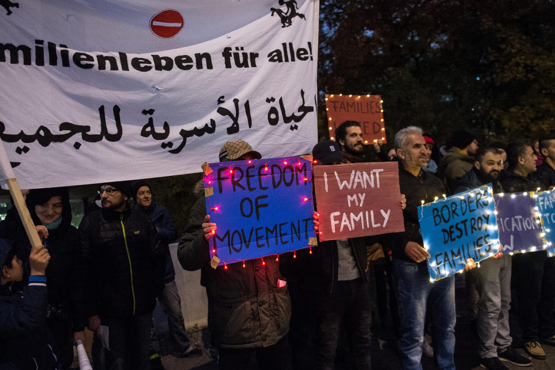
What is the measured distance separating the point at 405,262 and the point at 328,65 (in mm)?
9280

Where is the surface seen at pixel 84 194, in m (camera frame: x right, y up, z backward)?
(-3.22, -0.16, -8.03)

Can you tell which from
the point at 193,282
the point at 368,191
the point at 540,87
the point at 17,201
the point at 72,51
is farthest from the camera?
the point at 540,87

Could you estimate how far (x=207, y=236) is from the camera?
2.88m

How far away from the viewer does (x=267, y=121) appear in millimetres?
3615

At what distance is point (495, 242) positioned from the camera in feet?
14.1

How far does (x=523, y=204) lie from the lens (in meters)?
4.82

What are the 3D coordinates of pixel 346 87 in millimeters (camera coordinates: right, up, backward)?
(1811, 2558, -12656)

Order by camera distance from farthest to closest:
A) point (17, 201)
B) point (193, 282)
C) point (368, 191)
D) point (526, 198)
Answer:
point (193, 282), point (526, 198), point (368, 191), point (17, 201)

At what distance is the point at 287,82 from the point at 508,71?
10.2 m

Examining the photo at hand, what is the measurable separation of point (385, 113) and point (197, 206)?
994cm

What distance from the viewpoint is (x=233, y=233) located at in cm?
301

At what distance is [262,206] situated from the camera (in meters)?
3.15

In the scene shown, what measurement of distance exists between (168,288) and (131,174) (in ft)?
8.29

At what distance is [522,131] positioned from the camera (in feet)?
40.0

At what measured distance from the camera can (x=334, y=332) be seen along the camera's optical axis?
12.1 feet

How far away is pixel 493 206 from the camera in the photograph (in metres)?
4.31

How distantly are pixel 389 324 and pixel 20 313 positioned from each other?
4.49 meters

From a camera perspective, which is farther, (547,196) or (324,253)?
(547,196)

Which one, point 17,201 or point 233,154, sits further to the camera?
point 233,154

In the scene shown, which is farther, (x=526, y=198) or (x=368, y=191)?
(x=526, y=198)

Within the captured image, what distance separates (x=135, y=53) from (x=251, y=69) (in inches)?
33.3

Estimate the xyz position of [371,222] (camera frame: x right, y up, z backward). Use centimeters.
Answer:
(71, -28, -363)
